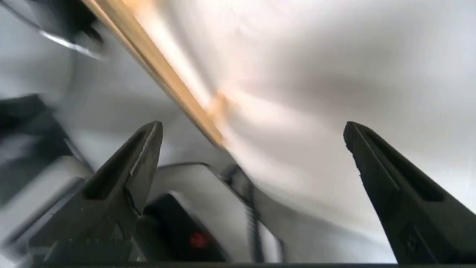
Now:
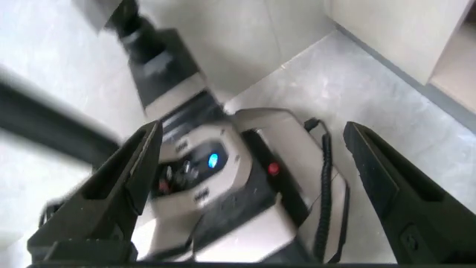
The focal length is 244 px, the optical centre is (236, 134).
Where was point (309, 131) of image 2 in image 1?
[229, 182]
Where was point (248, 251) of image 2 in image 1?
out of view
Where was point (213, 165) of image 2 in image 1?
out of view
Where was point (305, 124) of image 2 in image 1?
[222, 175]
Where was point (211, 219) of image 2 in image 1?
out of view
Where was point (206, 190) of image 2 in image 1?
out of view
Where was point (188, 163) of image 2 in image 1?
out of view
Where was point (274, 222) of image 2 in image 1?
out of view
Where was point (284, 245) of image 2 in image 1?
out of view
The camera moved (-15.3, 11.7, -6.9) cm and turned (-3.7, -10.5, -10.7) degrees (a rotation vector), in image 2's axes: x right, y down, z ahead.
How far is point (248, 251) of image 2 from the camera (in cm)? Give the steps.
Same point in image 1: out of view, so can't triangulate
Estimated depth ~ 38.9 cm
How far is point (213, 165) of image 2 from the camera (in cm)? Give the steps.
Same point in image 1: out of view, so can't triangulate
Estimated depth ~ 49.9 cm
